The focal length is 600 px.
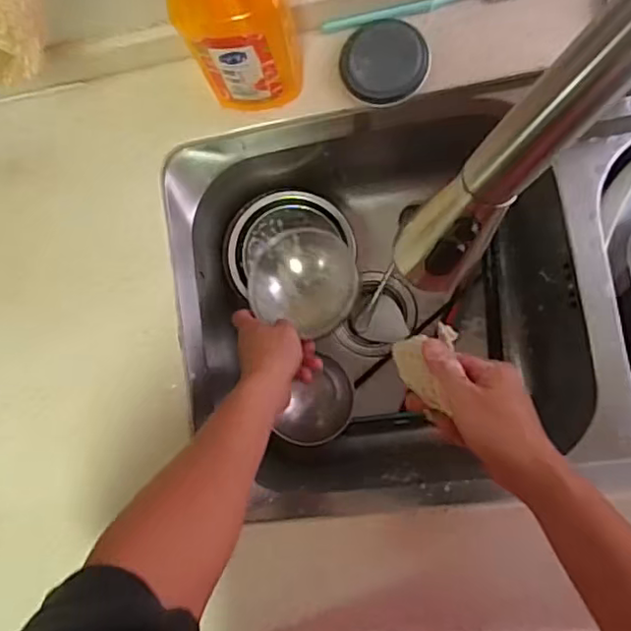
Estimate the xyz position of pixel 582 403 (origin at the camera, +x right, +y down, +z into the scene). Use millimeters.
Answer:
(262, 86, 646)

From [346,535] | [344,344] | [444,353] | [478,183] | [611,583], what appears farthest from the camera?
[344,344]

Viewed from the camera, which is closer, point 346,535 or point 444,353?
point 444,353

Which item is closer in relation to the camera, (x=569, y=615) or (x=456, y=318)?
(x=569, y=615)

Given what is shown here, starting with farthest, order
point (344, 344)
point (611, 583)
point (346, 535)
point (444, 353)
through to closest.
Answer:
point (344, 344) → point (346, 535) → point (444, 353) → point (611, 583)

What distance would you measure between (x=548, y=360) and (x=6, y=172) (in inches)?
25.28

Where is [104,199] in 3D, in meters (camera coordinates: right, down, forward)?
(-0.226, -0.125, 0.610)

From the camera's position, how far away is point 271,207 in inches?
29.39

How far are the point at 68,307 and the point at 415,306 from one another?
0.439 metres

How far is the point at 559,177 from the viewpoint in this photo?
0.619 m

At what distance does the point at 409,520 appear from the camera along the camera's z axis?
1.912 ft

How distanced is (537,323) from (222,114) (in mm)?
434

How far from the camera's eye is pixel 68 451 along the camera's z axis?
60.7 centimetres

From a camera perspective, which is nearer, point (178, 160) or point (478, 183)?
point (478, 183)

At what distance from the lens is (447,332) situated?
556 millimetres

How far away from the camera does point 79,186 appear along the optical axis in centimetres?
61.7

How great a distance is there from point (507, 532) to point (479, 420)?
137 mm

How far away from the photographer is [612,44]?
226 mm

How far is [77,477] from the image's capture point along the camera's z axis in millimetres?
607

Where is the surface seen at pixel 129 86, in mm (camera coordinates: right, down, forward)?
(-203, -249, 620)

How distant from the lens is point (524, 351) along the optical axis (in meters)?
0.768

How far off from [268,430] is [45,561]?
292 mm

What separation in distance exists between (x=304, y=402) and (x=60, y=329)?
31.1 cm
